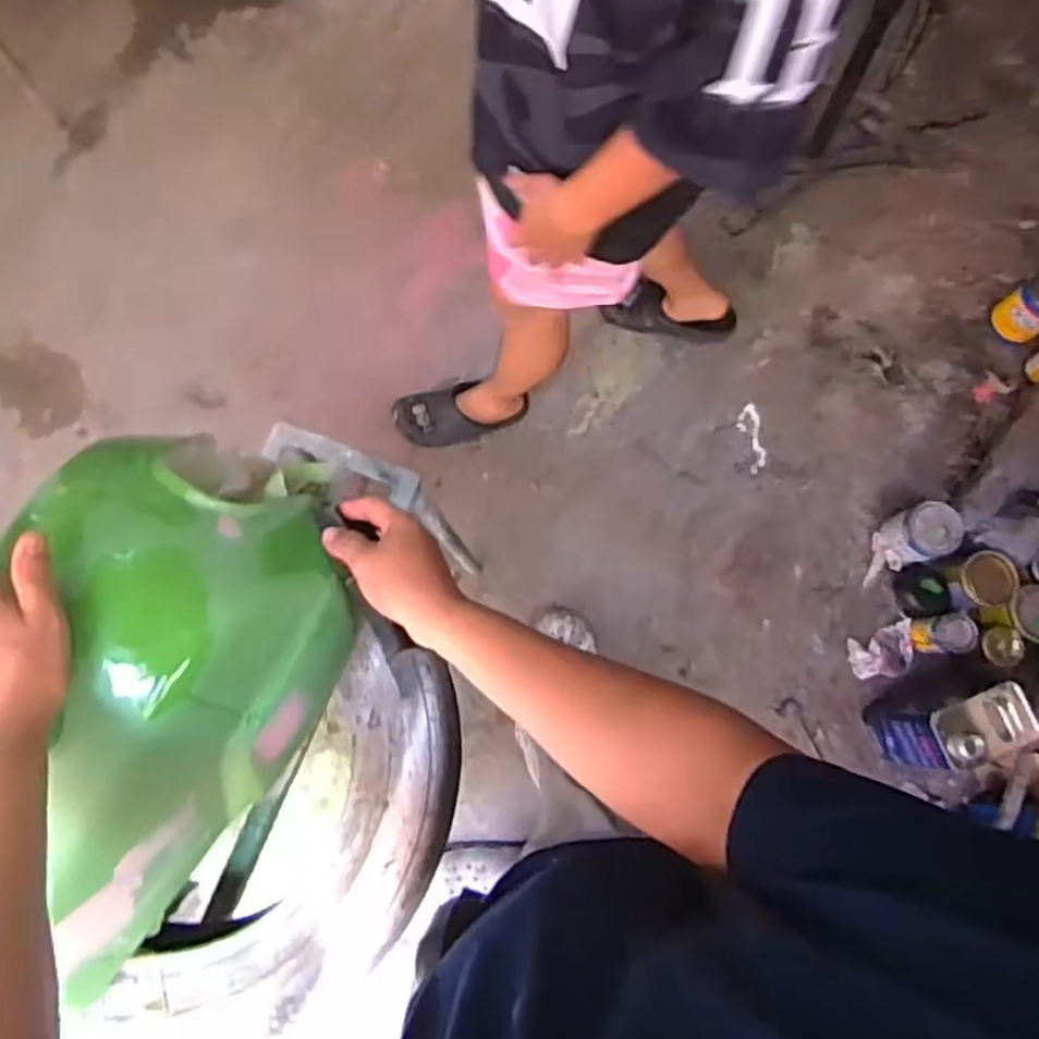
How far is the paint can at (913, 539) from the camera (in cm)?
151.7
